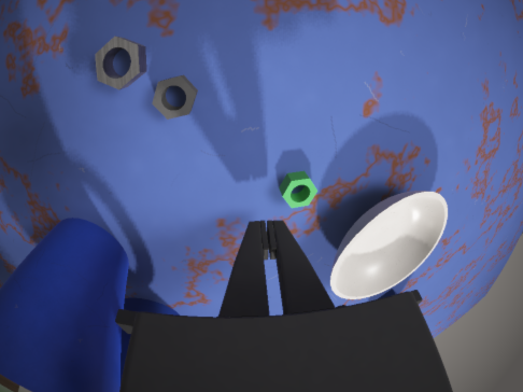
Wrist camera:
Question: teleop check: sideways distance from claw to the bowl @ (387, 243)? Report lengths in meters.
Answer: Probably 0.100 m to the right.

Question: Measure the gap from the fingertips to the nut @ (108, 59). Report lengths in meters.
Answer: About 0.104 m from the nut @ (108, 59).

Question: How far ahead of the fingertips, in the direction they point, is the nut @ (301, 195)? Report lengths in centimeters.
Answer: Roughly 1.4 cm ahead of the tips.

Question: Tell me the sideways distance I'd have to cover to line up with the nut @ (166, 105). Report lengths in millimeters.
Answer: From here, 42 mm to the left.

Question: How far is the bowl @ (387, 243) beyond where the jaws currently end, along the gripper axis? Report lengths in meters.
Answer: I'd say 0.017 m.

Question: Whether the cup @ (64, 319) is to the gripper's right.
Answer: no

